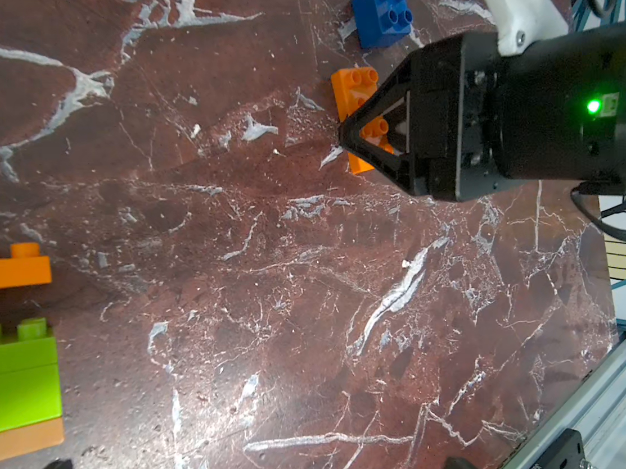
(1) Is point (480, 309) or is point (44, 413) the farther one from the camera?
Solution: My answer is point (480, 309).
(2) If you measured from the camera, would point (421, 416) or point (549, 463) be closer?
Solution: The nearer one is point (421, 416).
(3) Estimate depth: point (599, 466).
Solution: Looks like 18.7 inches.
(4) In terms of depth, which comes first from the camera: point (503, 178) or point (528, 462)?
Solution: Should be point (503, 178).
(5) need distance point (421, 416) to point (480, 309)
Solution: 4.3 inches or so.
